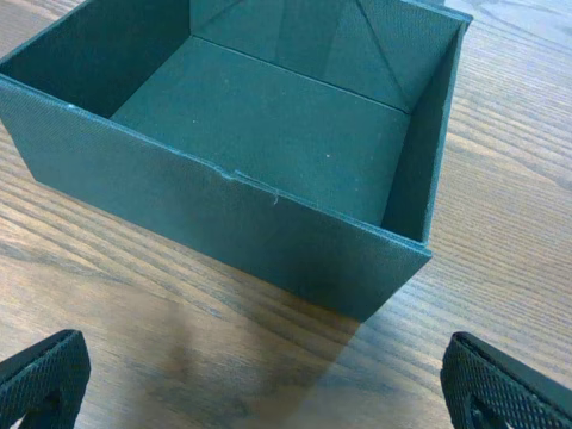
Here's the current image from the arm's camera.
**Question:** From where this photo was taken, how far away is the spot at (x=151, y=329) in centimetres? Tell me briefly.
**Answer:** The camera sees the spot at (x=151, y=329) at a depth of 18.7 centimetres.

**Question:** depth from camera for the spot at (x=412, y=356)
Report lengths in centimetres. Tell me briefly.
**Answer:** The spot at (x=412, y=356) is at a depth of 20.2 centimetres.

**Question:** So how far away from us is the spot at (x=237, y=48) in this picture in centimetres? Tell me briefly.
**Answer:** Looking through the camera, the spot at (x=237, y=48) is about 31.4 centimetres away.

